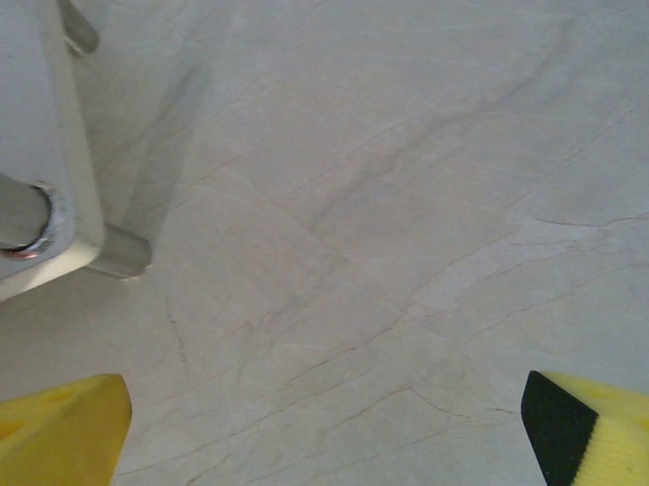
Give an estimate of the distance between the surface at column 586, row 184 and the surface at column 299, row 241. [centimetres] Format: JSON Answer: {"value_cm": 13.7}
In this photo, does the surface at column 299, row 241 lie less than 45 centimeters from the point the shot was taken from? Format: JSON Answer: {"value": true}
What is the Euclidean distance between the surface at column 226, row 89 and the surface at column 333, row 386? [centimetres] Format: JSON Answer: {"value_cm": 17.3}
